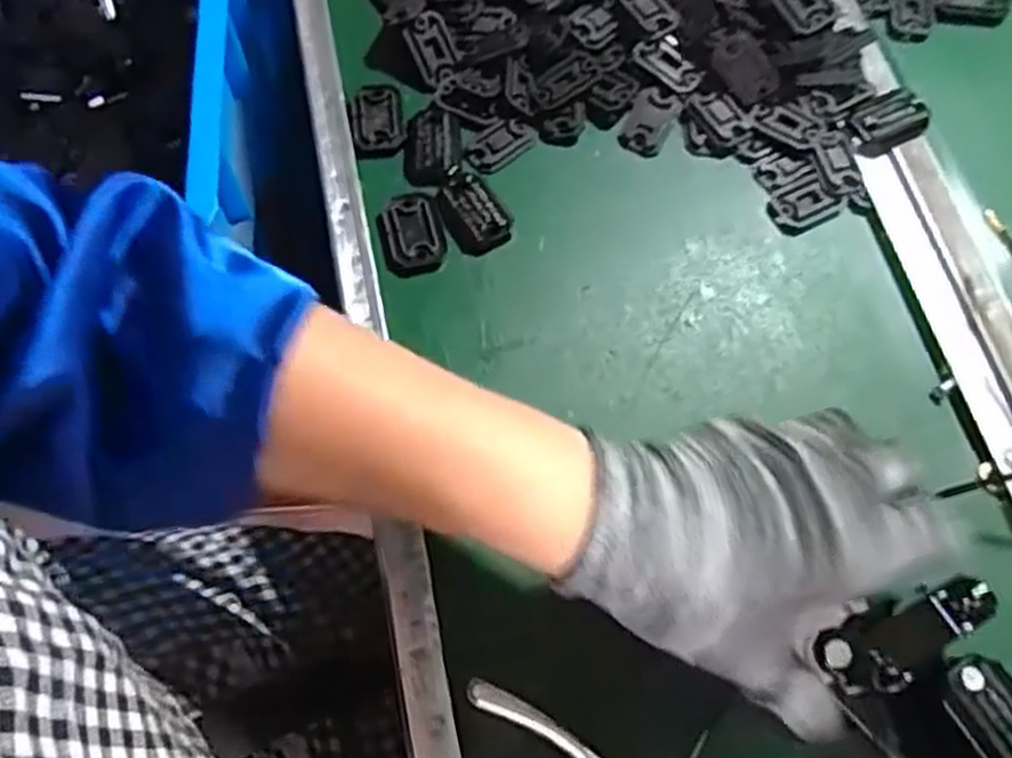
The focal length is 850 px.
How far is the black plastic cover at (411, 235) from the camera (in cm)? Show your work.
Edges: (403, 194), (422, 274)
Actual size ~ 4.0 cm
Apparent size = sqrt((422 - 403)**2 + (274 - 194)**2) = 82 px
Depth = focal length * actual size / apparent size = 850 * 4.0 / 82 = 41.5 cm
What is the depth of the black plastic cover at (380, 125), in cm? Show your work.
Edges: (378, 84), (378, 157)
Actual size ~ 3.8 cm
Apparent size = 157 - 84 = 73 px
Depth = focal length * actual size / apparent size = 850 * 3.8 / 73 = 44.2 cm
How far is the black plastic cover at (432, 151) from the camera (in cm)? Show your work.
Edges: (432, 104), (432, 186)
Actual size ~ 4.2 cm
Apparent size = 186 - 104 = 82 px
Depth = focal length * actual size / apparent size = 850 * 4.2 / 82 = 43.5 cm
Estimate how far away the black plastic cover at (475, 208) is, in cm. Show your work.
Edges: (448, 176), (497, 248)
Actual size ~ 4.3 cm
Apparent size = sqrt((497 - 448)**2 + (248 - 176)**2) = 87 px
Depth = focal length * actual size / apparent size = 850 * 4.3 / 87 = 42.0 cm
